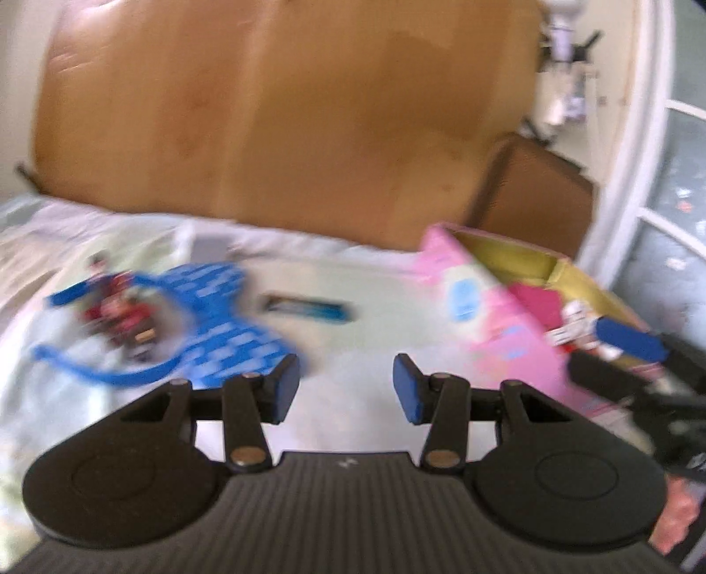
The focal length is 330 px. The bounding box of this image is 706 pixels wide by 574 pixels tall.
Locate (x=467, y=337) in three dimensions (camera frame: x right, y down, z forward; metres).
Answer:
(0.126, 0.054, 0.322)

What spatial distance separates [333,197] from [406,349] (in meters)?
0.263

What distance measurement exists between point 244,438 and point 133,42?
1.572 feet

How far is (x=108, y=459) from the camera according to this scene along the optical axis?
4.9 cm

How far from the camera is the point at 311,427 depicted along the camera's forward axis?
0.632 feet

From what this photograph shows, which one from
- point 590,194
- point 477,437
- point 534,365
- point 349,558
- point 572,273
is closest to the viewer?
point 349,558

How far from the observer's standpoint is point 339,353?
26.5 cm

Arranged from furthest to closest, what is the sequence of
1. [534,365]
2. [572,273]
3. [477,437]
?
[572,273], [534,365], [477,437]

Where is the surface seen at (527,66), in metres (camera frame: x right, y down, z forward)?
(0.299, -0.358, 0.388)

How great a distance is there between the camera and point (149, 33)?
0.893ft

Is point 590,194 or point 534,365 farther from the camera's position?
point 590,194

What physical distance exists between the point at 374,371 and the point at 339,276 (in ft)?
0.501

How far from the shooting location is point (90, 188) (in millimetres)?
359

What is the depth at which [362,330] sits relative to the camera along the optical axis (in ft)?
0.985

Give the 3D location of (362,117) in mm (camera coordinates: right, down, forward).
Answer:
(23, -224, 401)

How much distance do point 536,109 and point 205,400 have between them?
616 millimetres

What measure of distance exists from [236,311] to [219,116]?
259 millimetres

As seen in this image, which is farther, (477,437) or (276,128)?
(276,128)

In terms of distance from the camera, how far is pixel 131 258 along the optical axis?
0.281 m

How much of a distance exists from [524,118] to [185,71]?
515mm

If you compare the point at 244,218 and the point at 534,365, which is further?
the point at 244,218

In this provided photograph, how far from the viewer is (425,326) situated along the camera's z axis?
33.4 centimetres

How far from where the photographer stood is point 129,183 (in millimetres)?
374
